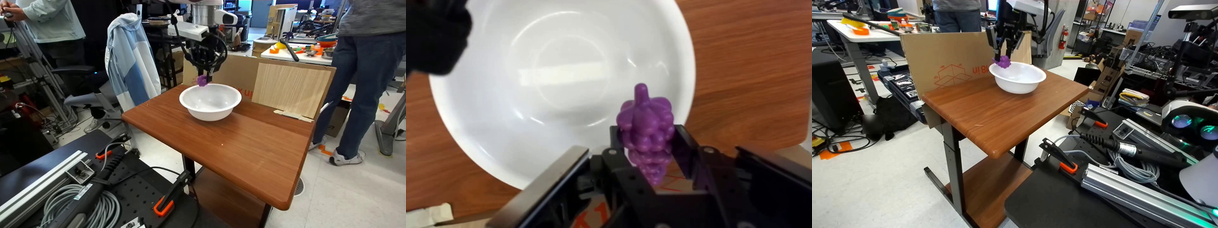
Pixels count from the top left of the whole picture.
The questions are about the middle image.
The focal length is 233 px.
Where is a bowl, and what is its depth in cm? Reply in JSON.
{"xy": [688, 63], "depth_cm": 19.0}
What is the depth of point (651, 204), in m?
0.081
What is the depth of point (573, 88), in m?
0.250
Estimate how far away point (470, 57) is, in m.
0.192
